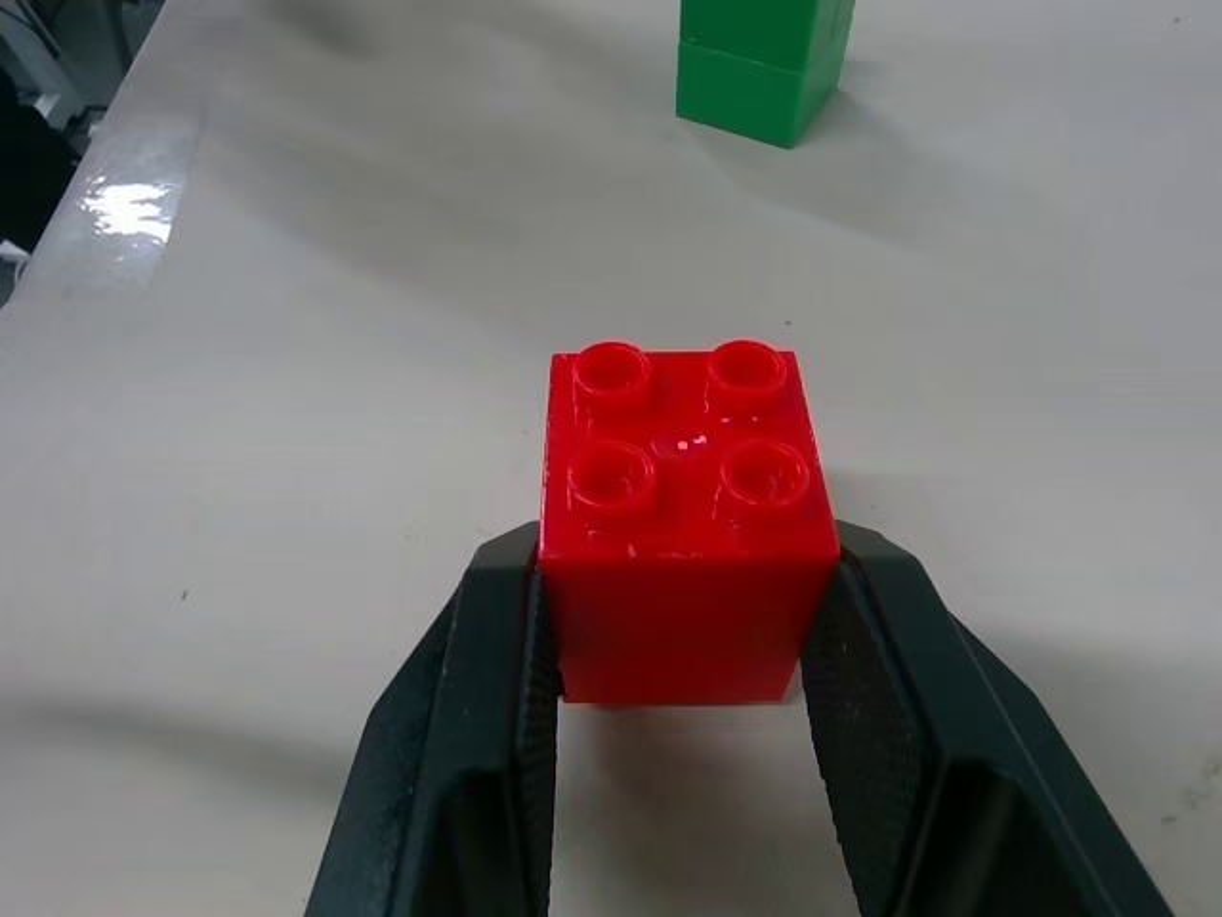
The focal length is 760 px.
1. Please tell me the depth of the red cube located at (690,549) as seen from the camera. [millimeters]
75 mm.
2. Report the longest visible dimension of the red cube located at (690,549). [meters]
0.044 m.
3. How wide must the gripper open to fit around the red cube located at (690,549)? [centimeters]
3.0 cm.
